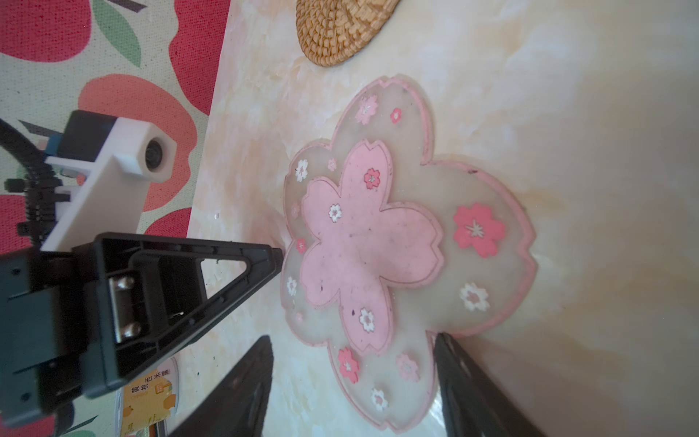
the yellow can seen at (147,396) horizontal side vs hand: left
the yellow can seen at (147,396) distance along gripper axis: 5.2 inches
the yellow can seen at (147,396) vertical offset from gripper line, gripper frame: down: 10.9 inches
